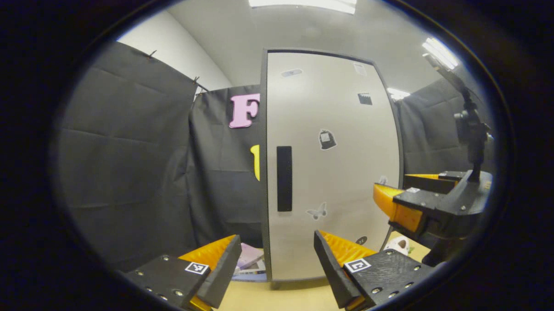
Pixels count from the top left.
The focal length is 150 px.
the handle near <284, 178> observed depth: 0.31 m.
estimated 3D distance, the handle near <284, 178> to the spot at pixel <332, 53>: 0.49 m.
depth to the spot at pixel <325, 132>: 0.33 m.
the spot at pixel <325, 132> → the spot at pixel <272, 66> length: 0.27 m.
